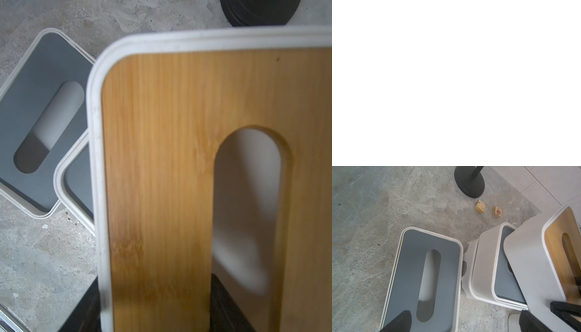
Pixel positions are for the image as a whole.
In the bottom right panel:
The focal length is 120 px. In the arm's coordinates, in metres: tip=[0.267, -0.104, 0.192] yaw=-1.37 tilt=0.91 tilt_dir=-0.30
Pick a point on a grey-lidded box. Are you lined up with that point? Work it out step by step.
Grey-lidded box: at (412, 265)
Where the gripper would land if it went straight down: (421, 297)
Offset right in the image: about -0.031 m
Offset up in the image: about 0.053 m
Image right, in the arm's axes = (cos(yaw), sin(yaw)) = (cos(-1.37), sin(-1.37)) = (0.199, -0.980)
Image up, in the arm's axes = (-sin(yaw), cos(yaw)) = (0.980, 0.199)
Move = offset right * image right + offset up * image up = -0.031 * (0.199, -0.980) + 0.053 * (0.980, 0.199) = (0.046, 0.041) m
New position = tip + move = (0.267, -0.104) + (0.046, 0.041) = (0.313, -0.063) m
Distance to move = sqrt(0.046^2 + 0.041^2) = 0.062 m
Lined up (within 0.02 m)? 0.062 >= 0.02, so no
